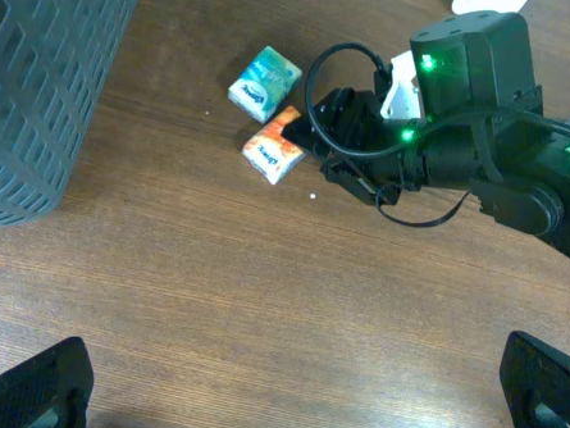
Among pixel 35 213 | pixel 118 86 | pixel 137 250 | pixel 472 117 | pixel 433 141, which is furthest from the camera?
pixel 118 86

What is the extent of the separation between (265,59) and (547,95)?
402 millimetres

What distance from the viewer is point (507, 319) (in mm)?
479

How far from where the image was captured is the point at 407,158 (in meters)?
0.323

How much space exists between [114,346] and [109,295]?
0.049m

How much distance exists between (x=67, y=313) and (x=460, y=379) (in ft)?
1.366

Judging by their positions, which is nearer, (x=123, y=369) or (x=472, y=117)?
(x=472, y=117)

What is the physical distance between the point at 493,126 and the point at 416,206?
0.243 meters

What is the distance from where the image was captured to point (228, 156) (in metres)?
0.466

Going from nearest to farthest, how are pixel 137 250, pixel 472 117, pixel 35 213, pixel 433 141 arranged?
pixel 472 117
pixel 433 141
pixel 35 213
pixel 137 250

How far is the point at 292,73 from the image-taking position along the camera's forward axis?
0.469 meters

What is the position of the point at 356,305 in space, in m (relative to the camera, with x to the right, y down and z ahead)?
(0.079, 0.100, 0.453)

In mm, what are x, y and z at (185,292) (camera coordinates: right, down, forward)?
(-101, 80, 427)

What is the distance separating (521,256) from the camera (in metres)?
0.501

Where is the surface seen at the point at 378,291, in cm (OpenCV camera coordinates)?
(10.5, 8.6, 46.1)

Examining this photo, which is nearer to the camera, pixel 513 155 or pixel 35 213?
pixel 513 155

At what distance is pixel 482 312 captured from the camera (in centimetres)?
47.6

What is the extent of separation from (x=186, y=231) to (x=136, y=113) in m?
0.143

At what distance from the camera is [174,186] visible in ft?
1.472

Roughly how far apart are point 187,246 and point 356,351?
21.1 cm

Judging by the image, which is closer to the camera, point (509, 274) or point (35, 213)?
point (35, 213)

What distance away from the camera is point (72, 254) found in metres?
0.417

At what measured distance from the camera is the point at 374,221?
479mm
